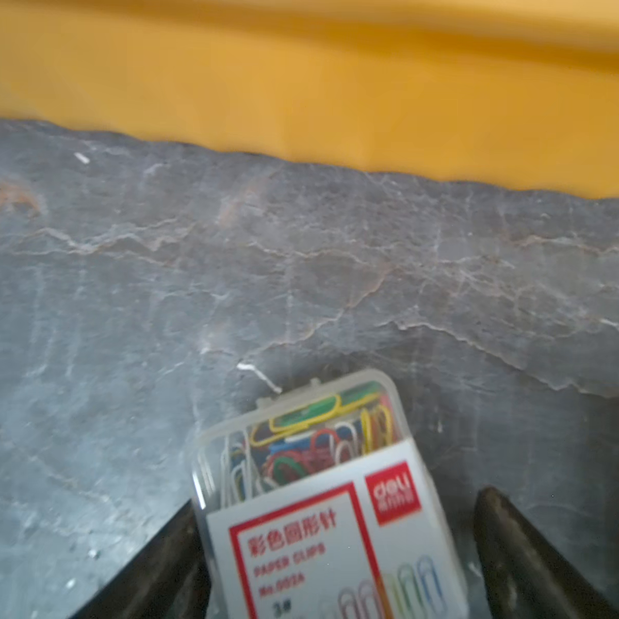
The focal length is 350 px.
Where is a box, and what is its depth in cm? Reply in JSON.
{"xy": [325, 532], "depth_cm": 7.6}
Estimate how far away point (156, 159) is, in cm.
11.7
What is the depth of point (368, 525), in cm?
7.6
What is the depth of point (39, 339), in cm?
10.7
